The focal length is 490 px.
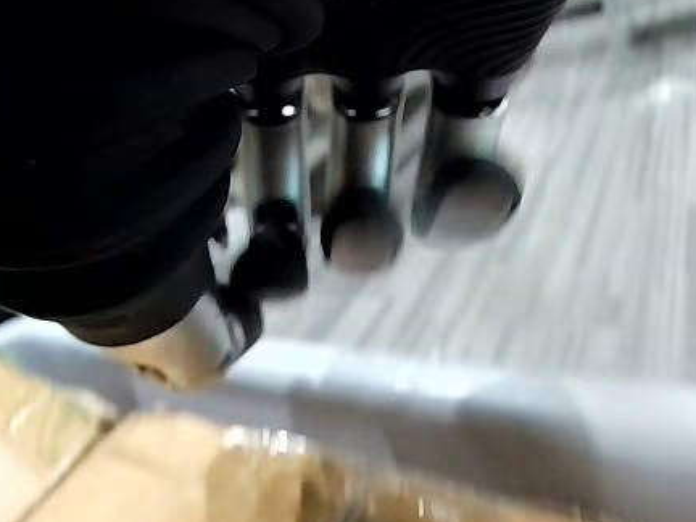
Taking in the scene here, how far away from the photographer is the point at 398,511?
0.092m

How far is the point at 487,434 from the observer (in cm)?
9.6

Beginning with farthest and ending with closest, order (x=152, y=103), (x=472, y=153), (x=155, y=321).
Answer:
(x=472, y=153) → (x=155, y=321) → (x=152, y=103)

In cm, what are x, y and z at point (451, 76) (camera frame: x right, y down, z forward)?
(2.0, -3.6, 9.9)

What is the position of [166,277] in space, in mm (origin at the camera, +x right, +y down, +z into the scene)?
(-28, 3, 73)

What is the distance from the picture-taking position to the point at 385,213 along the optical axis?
0.126 m

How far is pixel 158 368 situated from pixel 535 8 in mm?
93

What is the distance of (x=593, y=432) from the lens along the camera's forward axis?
3.52 inches

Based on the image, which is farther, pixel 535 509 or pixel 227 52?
pixel 535 509

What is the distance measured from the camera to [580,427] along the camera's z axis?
9.0 centimetres

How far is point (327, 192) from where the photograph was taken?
0.133 meters

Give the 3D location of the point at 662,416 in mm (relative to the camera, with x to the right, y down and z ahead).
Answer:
(51, 26, 88)

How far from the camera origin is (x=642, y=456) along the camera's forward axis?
0.086 m

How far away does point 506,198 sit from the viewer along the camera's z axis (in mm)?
120

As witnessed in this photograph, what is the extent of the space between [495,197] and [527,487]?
0.203 ft

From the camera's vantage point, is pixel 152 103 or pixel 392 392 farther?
pixel 392 392

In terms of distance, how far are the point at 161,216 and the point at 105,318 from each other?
0.021 metres

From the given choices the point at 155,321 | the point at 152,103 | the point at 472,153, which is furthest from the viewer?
the point at 472,153

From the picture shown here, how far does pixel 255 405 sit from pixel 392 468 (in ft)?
0.136

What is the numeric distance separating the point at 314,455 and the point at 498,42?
90 mm

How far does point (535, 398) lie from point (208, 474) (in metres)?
0.075

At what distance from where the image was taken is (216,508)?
105 mm

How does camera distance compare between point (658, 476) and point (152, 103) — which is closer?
point (152, 103)
